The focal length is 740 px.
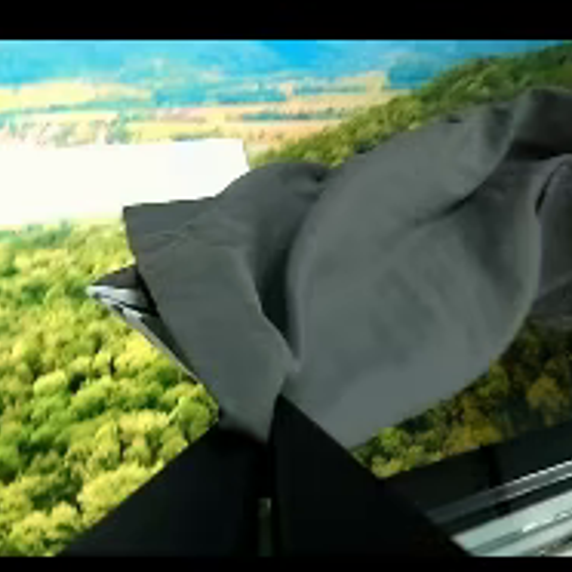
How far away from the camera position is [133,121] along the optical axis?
56.7cm

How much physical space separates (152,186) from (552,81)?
0.460m

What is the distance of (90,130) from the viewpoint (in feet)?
1.804

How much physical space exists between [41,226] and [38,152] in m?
0.056

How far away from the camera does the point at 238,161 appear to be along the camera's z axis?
23.61 inches

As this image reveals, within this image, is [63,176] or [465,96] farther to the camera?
[465,96]

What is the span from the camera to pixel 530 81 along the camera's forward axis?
2.539ft

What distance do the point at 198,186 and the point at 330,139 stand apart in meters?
0.135

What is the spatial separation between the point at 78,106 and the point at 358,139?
244 millimetres

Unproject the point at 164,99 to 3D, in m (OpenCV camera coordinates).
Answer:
(-0.096, -0.147, 0.583)

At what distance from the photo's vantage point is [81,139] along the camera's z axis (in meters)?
0.545

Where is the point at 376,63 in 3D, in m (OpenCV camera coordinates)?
(0.083, -0.204, 0.689)

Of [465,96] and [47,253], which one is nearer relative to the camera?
[47,253]

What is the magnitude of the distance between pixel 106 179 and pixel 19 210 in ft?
0.224

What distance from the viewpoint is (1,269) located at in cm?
49.6

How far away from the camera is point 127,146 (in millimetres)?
560

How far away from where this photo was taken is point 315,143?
637 millimetres

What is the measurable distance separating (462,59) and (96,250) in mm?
422

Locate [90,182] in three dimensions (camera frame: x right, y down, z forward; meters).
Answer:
(-0.144, -0.076, 0.540)

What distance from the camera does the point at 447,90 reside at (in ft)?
2.361
